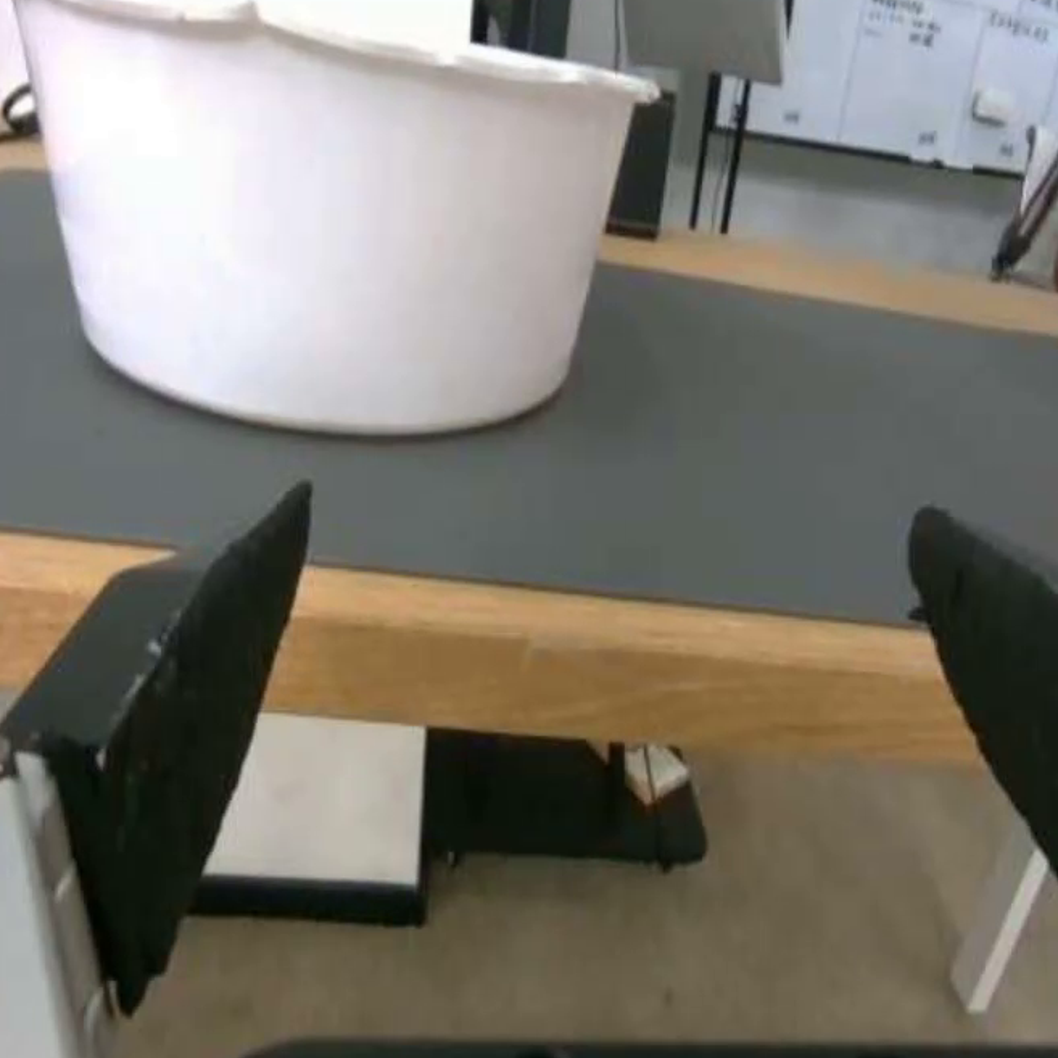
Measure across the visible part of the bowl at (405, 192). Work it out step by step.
Real size ≈ 18.6 cm
Edges: (52, 192), (612, 192)
Apparent size = 612 - 52 = 560 px
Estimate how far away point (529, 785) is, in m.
1.331
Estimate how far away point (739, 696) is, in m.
0.211
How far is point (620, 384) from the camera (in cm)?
35.7
